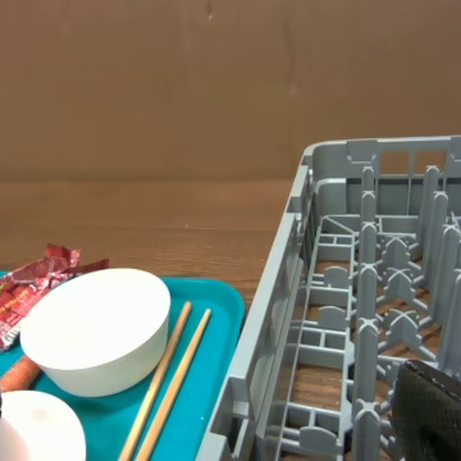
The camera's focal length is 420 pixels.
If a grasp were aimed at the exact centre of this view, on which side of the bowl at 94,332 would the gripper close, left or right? right
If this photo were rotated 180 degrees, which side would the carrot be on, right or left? right
